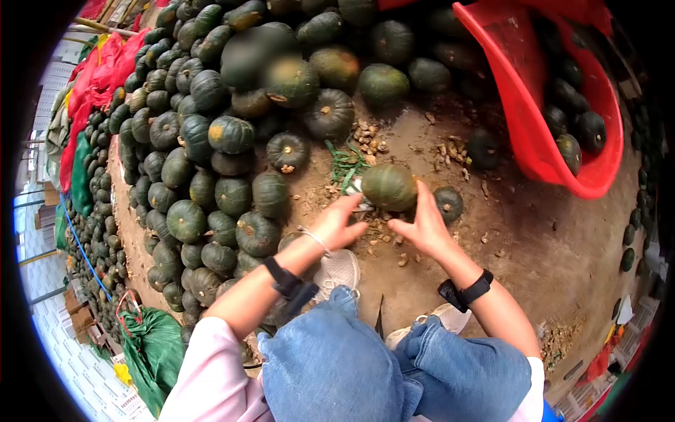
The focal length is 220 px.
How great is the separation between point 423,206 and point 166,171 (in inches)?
23.25

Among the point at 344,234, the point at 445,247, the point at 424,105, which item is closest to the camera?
the point at 445,247

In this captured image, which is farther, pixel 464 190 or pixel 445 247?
pixel 464 190

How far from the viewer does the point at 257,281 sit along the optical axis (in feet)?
0.929

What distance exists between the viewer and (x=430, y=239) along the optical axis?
317 mm

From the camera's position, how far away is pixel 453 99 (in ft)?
1.392

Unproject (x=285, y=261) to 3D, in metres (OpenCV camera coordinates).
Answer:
(-0.093, 0.083, 0.313)

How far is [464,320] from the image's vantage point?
44.5 centimetres

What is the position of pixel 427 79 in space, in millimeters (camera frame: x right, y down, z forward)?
(162, -253, 354)

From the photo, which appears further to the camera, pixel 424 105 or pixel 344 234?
pixel 424 105

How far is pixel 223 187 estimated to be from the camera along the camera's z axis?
0.459 meters

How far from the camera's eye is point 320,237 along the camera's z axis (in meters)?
0.349

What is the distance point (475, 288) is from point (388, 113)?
39.3 centimetres

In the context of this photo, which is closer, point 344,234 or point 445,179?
point 344,234

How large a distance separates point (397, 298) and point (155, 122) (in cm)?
82.3

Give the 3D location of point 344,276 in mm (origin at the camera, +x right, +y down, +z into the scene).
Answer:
(-4, 157, 472)

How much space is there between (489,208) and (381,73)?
1.297 feet

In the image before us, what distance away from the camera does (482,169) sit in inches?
16.77

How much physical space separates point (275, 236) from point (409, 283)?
34.2cm

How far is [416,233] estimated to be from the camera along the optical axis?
33.9cm

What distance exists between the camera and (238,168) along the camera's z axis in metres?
0.444

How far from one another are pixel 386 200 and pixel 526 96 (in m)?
0.310

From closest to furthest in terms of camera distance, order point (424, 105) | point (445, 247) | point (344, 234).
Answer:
1. point (445, 247)
2. point (344, 234)
3. point (424, 105)
